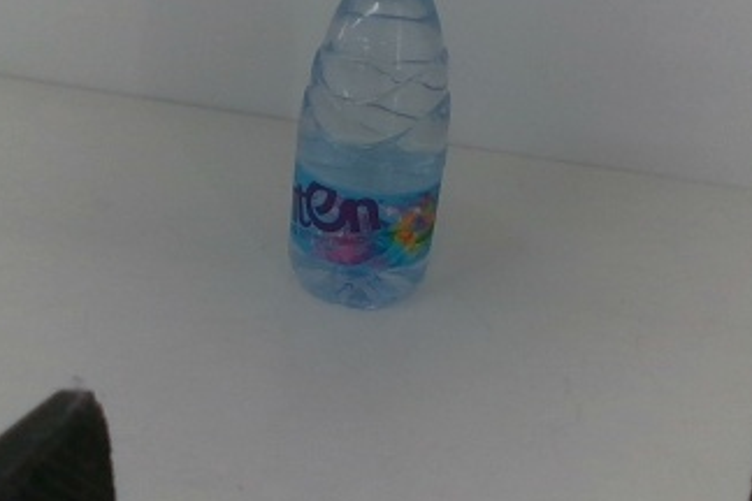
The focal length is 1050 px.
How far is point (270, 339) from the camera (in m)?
0.447
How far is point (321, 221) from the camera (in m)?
0.450
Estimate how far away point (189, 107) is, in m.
0.651
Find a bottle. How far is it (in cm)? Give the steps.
Position in the image: (374, 105)
Edge pixels: (302, 108), (447, 120)
Size in pixels = sqrt((447 - 302)^2 + (120 - 108)^2) = 145 px
Physical size: about 6.2 cm
Distance = focal length * physical size / size in pixels = 1050 * 6.2 / 145 = 44.9 cm
